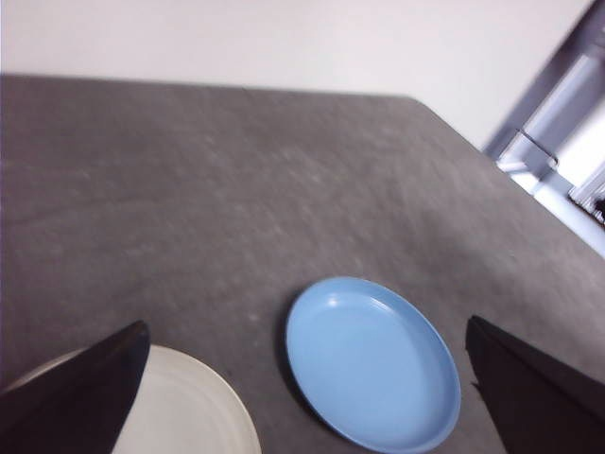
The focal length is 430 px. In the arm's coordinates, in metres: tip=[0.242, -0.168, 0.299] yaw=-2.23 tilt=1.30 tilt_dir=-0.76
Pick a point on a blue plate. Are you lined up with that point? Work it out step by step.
Blue plate: pixel (373, 363)
Spot straight below the gripper: below the image
Offset right in the image ≈ 0.163 m
Offset up in the image ≈ 0.204 m
Image right, in the arm's axes = (cos(yaw), sin(yaw)) = (cos(-2.23), sin(-2.23)) = (-0.612, -0.790)
Image up, in the arm's axes = (-sin(yaw), cos(yaw)) = (0.790, -0.612)
Move = offset right × image right + offset up × image up = 0.163 × (-0.612, -0.790) + 0.204 × (0.790, -0.612) = (0.061, -0.254) m
Goal = tip + move = (0.242, -0.168) + (0.061, -0.254) = (0.303, -0.422) m
Length of the move = √(0.061² + (-0.254)²) = 0.261 m
Lined up (within 0.02 m)? 0.261 ≥ 0.02, so no
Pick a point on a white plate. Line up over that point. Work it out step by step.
White plate: pixel (190, 411)
Spot straight below the gripper: below the image
Offset right in the image ≈ -0.016 m
Offset up in the image ≈ 0.118 m
Image right, in the arm's axes = (cos(yaw), sin(yaw)) = (cos(-2.23), sin(-2.23)) = (-0.612, -0.790)
Image up, in the arm's axes = (-sin(yaw), cos(yaw)) = (0.790, -0.612)
Move = offset right × image right + offset up × image up = -0.016 × (-0.612, -0.790) + 0.118 × (0.790, -0.612) = (0.103, -0.060) m
Goal = tip + move = (0.242, -0.168) + (0.103, -0.060) = (0.345, -0.228) m
Length of the move = √(0.103² + (-0.060)²) = 0.119 m
Lined up already (within 0.02 m)? 0.119 ≥ 0.02, so no
